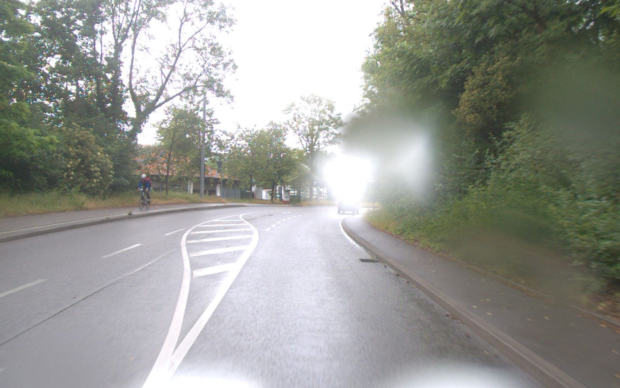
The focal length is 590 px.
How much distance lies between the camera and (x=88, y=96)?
40.3 m

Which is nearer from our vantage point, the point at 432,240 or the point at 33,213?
the point at 432,240

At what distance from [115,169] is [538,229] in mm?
26056

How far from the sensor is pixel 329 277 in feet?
35.4

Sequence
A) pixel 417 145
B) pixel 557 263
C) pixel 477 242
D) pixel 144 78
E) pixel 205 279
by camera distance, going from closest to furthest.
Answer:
pixel 557 263, pixel 205 279, pixel 477 242, pixel 417 145, pixel 144 78

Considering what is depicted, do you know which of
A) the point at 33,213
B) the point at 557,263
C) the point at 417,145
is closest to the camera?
the point at 557,263

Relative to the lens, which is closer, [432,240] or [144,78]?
[432,240]

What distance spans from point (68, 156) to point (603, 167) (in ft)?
90.2

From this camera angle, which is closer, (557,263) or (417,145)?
(557,263)

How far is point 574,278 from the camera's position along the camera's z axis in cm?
780

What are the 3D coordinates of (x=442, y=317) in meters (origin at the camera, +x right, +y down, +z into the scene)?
(1.66, 1.47, 7.38)

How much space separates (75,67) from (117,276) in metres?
28.4

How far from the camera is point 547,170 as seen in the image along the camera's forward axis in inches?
427

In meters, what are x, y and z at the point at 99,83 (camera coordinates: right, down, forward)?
(-14.08, -7.08, 39.60)

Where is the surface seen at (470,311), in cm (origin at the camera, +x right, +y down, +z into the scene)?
(196, 137, 718)

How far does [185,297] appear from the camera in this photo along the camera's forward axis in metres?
8.34

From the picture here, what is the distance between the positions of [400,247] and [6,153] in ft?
53.0

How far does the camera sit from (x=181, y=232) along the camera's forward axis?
1940 centimetres

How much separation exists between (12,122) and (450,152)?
19001 millimetres

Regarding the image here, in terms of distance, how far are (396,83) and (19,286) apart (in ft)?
41.8

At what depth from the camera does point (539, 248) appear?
30.4 feet

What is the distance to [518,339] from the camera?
5830 mm

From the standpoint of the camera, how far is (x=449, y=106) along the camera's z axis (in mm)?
17413
